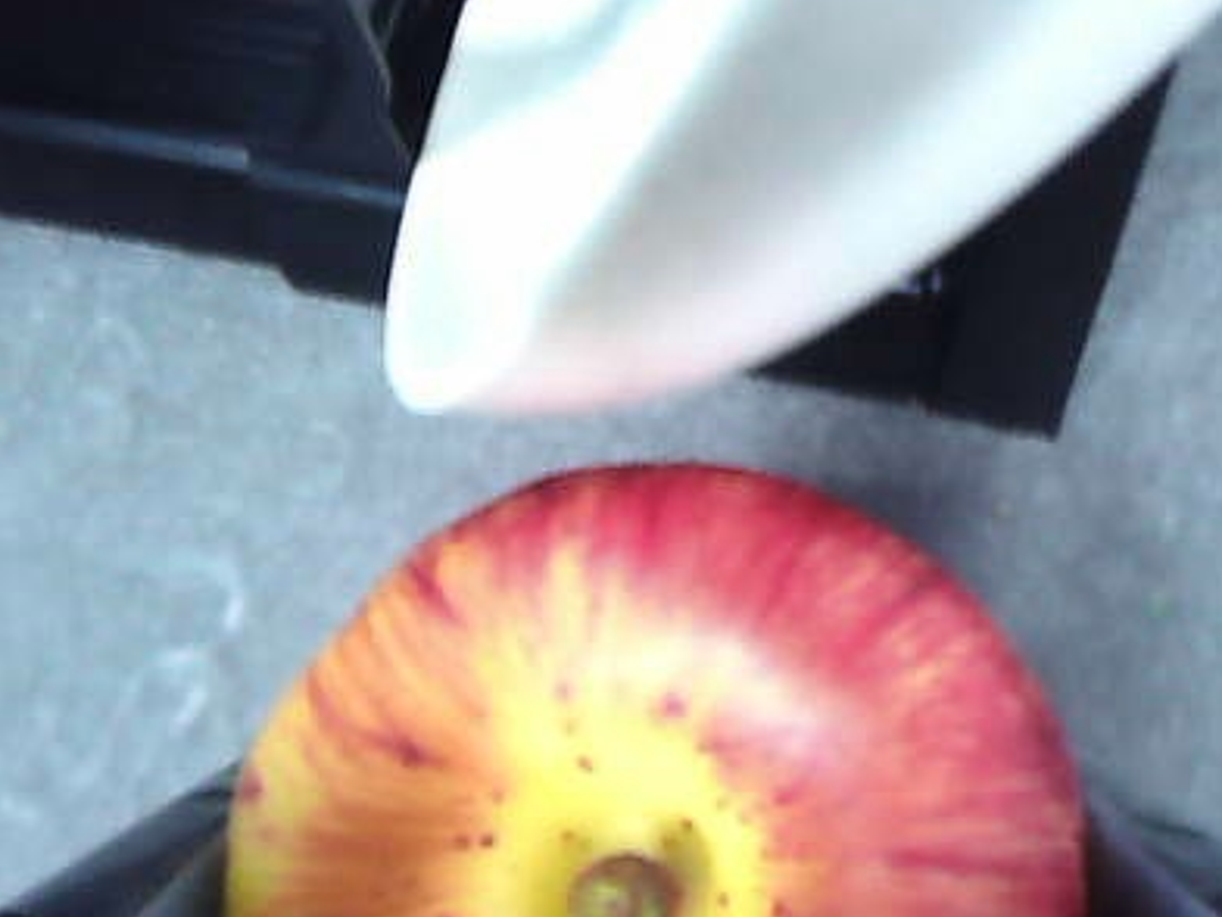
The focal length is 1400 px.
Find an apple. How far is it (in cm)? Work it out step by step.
Location: (659, 828)
Edge pixels: (228, 868), (1079, 861)
Apparent size = √((1079 - 228)² + (868 - 861)²) = 851 px
Actual size ≈ 6.2 cm
Depth = focal length · actual size / apparent size = 1400 · 6.2 / 851 = 10.2 cm
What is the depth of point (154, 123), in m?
0.182
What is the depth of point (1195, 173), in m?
0.180
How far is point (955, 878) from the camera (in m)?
0.097
